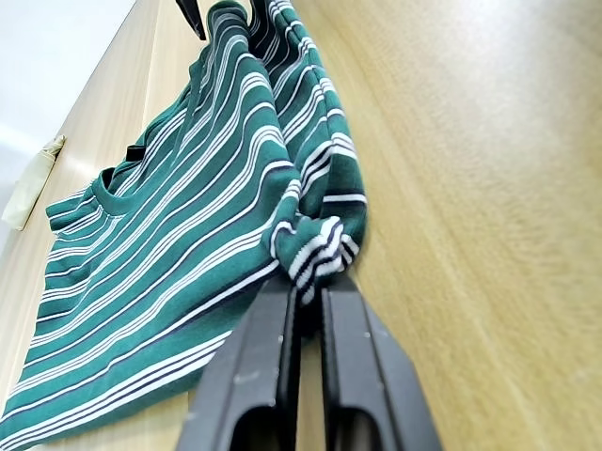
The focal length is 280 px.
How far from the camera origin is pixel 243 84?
0.522 ft

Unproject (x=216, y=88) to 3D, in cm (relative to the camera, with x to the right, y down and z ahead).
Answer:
(-6.0, -10.7, 19.4)

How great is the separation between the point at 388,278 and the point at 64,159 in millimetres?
652

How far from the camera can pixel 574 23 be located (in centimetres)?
8.8

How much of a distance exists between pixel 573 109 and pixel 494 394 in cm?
8.4

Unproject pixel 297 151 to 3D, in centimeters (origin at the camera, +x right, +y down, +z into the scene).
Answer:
(-0.3, -4.4, 13.4)

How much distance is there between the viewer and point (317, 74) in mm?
145

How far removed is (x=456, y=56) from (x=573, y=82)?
0.138ft

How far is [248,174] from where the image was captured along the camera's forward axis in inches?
5.53

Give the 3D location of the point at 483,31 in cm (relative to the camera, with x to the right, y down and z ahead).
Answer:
(6.8, -8.2, 10.8)

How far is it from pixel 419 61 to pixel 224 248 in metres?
0.118

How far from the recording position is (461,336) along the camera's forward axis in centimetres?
8.2

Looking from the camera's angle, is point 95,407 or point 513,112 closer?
point 513,112

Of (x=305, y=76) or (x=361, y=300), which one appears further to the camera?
(x=305, y=76)

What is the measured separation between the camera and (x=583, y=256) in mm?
72

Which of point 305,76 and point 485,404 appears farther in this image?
point 305,76

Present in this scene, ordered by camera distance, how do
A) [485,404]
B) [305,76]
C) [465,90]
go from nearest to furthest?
[485,404]
[465,90]
[305,76]

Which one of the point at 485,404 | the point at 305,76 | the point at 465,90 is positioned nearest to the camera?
the point at 485,404

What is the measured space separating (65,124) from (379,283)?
93.8cm

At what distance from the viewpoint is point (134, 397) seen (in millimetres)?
125

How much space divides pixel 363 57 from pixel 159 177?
0.171m

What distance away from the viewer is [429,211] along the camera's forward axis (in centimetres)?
9.8

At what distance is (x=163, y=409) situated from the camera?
0.410 ft
